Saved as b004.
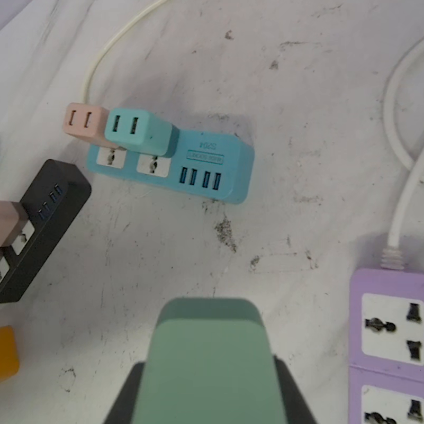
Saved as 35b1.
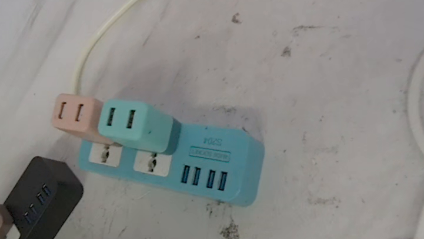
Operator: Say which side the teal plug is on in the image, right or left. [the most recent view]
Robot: left
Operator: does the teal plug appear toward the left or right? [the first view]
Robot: left
